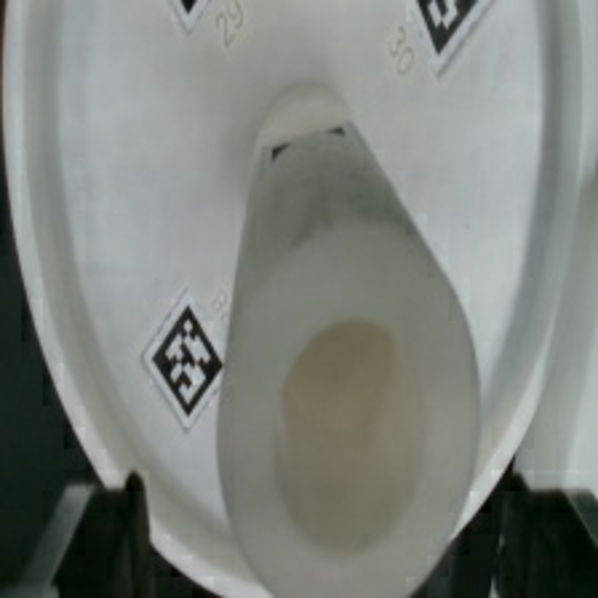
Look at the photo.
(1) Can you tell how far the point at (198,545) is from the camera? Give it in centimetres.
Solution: 19.2 cm
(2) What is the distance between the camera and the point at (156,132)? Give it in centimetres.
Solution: 15.6 cm
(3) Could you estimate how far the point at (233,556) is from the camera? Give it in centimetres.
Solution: 19.4 cm
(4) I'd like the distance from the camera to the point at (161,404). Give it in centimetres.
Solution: 17.8 cm
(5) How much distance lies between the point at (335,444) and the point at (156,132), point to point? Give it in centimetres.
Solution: 10.4 cm
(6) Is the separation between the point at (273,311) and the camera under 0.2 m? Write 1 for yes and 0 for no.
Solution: 1
